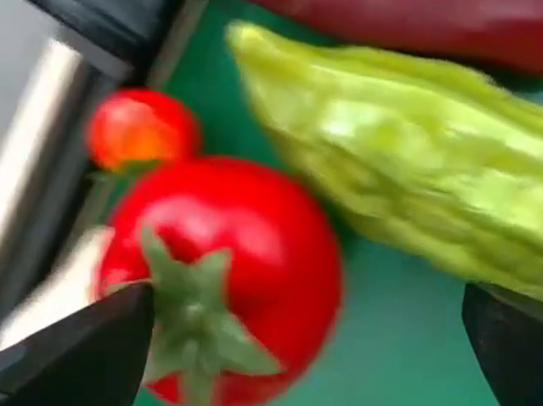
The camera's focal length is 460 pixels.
Prompt: Determine where the bumpy green veggie lies with respect to the gripper's fingertips, reporting x, y, z in centimetres with camera axes x right, y forward, z up.
Response: 4.2, -0.7, 2.6

